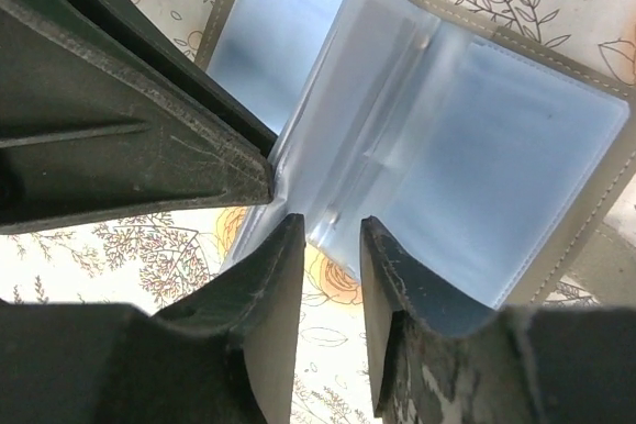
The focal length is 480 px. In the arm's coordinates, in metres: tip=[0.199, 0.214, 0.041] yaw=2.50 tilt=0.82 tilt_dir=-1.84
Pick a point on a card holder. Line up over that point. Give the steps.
Card holder: at (460, 135)
Spot straight below the gripper: (366, 204)
Error right in the image ~ 0.035 m
Error up in the image ~ 0.027 m
Image right, in the arm's axes = (cos(yaw), sin(yaw)) = (cos(2.50), sin(2.50)) = (-0.801, 0.598)
Image up, in the arm's axes = (-sin(yaw), cos(yaw)) = (-0.598, -0.801)
Move = error right * image right + error up * image up = 0.035 * (-0.801, 0.598) + 0.027 * (-0.598, -0.801) = (-0.044, -0.001) m
New position = tip + move = (0.199, 0.214) + (-0.044, -0.001) = (0.155, 0.213) m
Length of the move = sqrt((-0.044)**2 + (-0.001)**2) = 0.044 m
Lined up before moving (within 0.02 m)? 0.044 >= 0.02, so no
